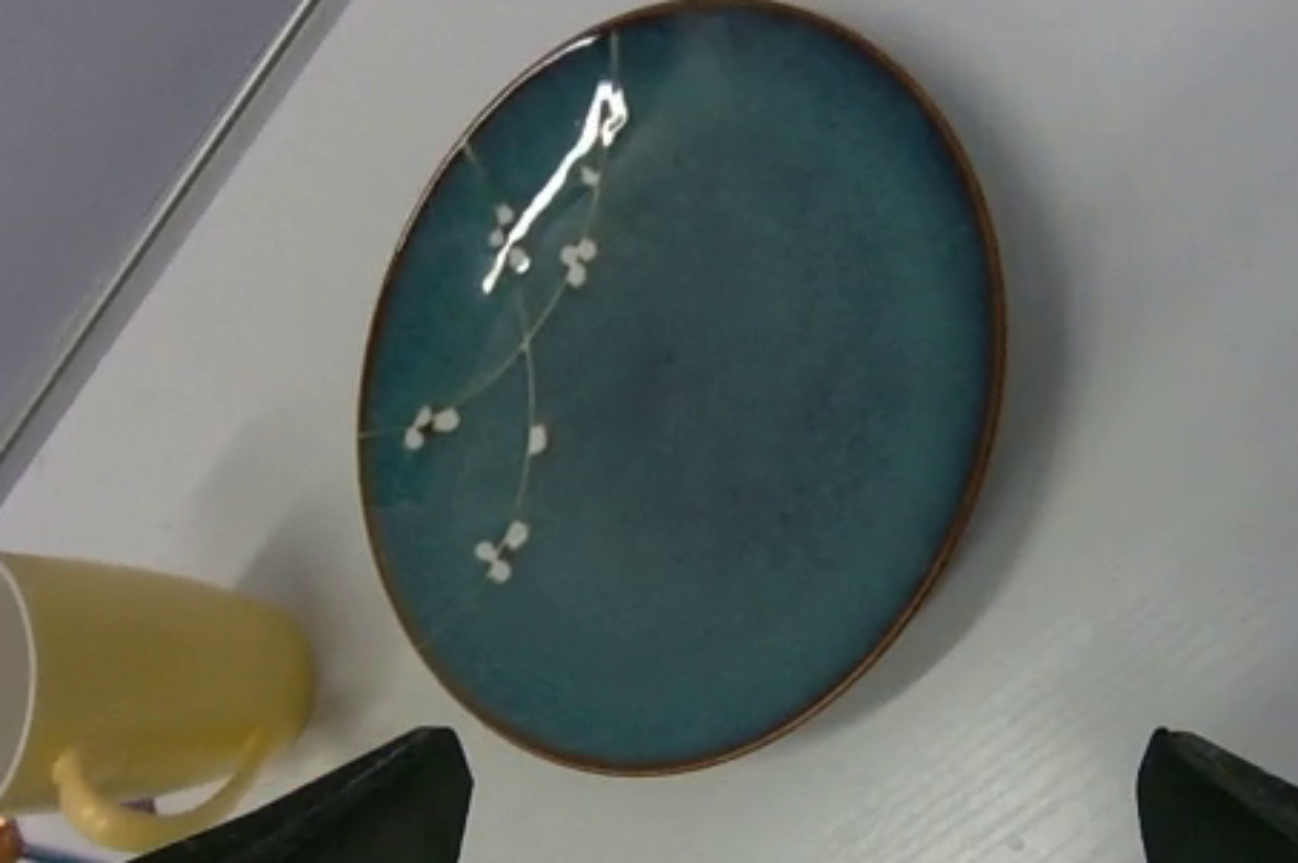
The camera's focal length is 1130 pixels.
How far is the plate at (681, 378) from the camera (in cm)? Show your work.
True span: about 21.3 cm
Opposite edges: (534, 751), (826, 21)
Span in pixels = sqrt((826 - 534)^2 + (751 - 21)^2) = 786 px
Distance = focal length * true span / span in pixels = 1130 * 21.3 / 786 = 30.6 cm
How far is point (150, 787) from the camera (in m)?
0.34
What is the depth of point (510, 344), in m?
0.35
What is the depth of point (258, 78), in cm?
45.6
